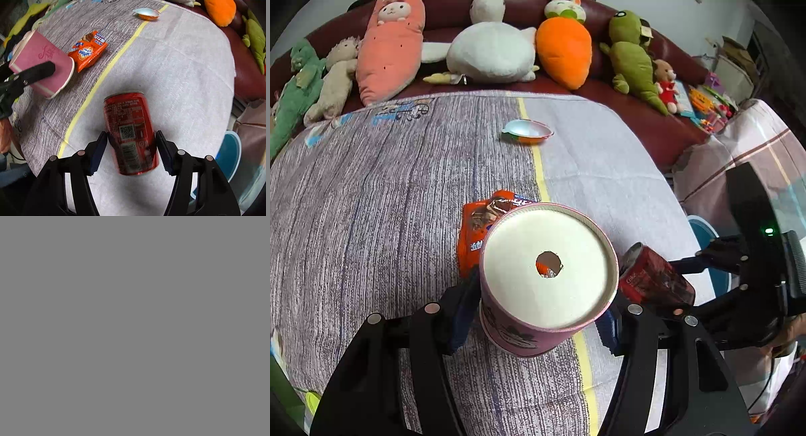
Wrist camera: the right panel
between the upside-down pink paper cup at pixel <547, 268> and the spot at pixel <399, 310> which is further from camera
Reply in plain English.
Of the upside-down pink paper cup at pixel <547, 268> and the spot at pixel <399, 310>, the one farther from the camera is the spot at pixel <399, 310>.

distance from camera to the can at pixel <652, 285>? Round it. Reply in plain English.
Relative to the camera, the can at pixel <652, 285> sits at a depth of 16 cm.

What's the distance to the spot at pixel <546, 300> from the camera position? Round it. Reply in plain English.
The spot at pixel <546, 300> sits 7 cm from the camera.

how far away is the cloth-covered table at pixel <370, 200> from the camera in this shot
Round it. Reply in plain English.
The cloth-covered table at pixel <370, 200> has a depth from the camera of 20 cm.

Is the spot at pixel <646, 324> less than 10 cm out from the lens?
yes

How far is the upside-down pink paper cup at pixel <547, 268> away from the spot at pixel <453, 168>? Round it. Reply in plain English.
The upside-down pink paper cup at pixel <547, 268> and the spot at pixel <453, 168> sit about 22 cm from each other.

